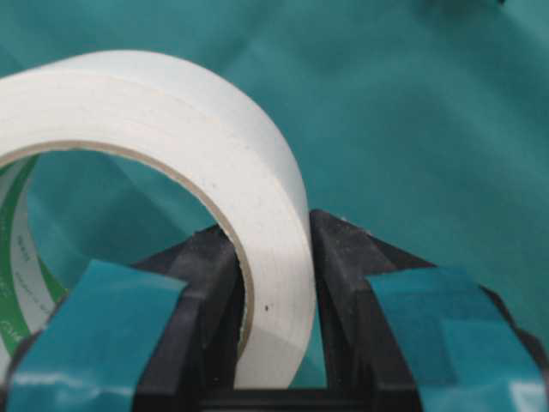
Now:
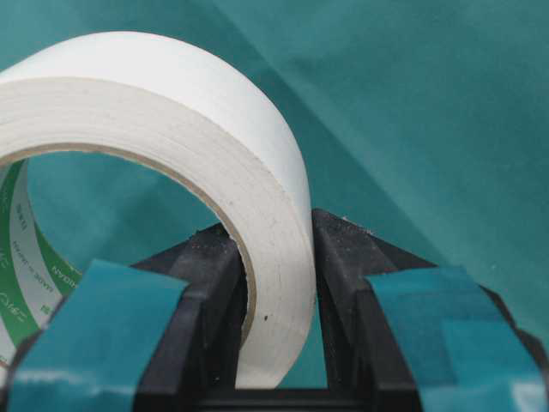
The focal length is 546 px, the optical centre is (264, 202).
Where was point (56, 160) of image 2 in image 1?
out of view
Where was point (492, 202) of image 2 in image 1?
hidden
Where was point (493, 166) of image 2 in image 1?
hidden
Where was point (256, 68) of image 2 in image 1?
[83, 190]
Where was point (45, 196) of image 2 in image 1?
out of view
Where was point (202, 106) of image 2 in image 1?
moved
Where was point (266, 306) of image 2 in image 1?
moved
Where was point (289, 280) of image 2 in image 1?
moved
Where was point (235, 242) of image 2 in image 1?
moved
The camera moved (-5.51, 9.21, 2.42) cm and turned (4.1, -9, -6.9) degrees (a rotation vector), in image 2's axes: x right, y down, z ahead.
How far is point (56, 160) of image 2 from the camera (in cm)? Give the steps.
Same point in image 1: out of view, so can't triangulate
Depth by eye ≈ 39.9 cm
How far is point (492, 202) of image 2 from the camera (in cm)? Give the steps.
Same point in image 1: hidden, so can't triangulate
Depth by eye ≈ 29.4 cm
